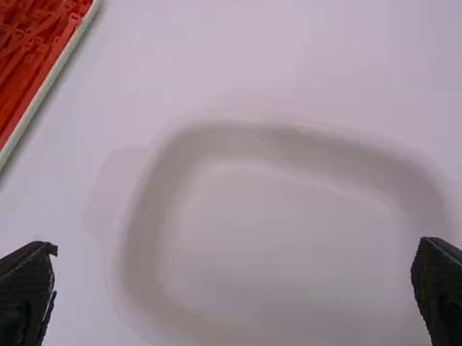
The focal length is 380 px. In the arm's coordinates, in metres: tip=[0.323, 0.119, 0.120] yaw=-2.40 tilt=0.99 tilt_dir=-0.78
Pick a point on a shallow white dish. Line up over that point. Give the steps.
Shallow white dish: pixel (290, 134)
Going straight down, the gripper lands at: (258, 311)
Gap right in the picture ≈ 0.026 m
Gap up in the picture ≈ 0.102 m
Picture right, in the arm's axes = (cos(yaw), sin(yaw)) = (cos(-2.40), sin(-2.40)) = (-0.737, -0.675)
Picture up, in the arm's axes = (-sin(yaw), cos(yaw)) = (0.675, -0.737)
Move = gap right × picture right + gap up × picture up = 0.026 × (-0.737, -0.675) + 0.102 × (0.675, -0.737) = (0.050, -0.093) m
Target = tip + move = (0.323, 0.119) + (0.050, -0.093) = (0.373, 0.026) m
Distance to move = √(0.050² + (-0.093)²) = 0.106 m
Lined up before the move (within 0.02 m)? 0.106 ≥ 0.02, so no
